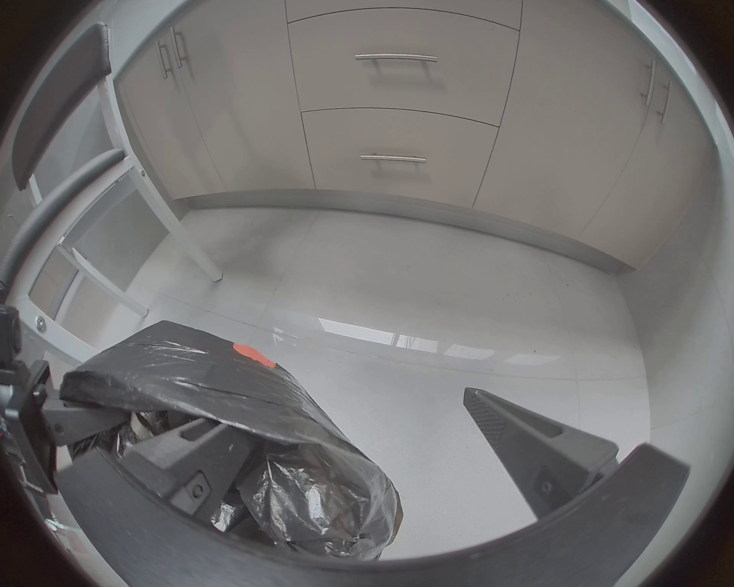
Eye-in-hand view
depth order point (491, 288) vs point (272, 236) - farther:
Point (272, 236)
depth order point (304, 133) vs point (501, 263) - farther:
Point (501, 263)
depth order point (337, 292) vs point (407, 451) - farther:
Point (337, 292)
